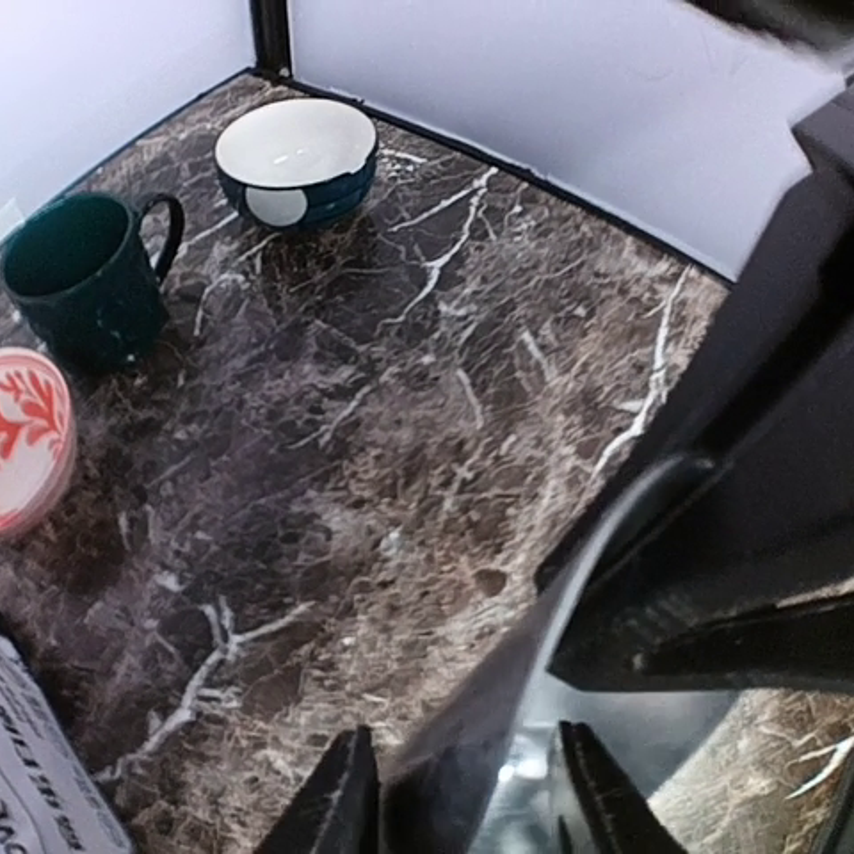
the dark mug depth (from camera) (millimetres): 283
Vertical end effector aim correction toward the dark mug (wrist cam): up
the dark mug left-right offset from the fingertips (millimetres; positive means right): -189
